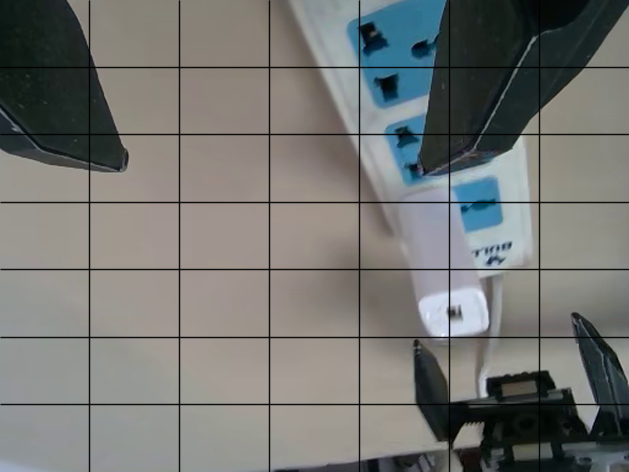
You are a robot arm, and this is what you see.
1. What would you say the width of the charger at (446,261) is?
0.024 m
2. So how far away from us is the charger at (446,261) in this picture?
0.179 m
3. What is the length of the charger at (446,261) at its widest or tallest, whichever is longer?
0.061 m
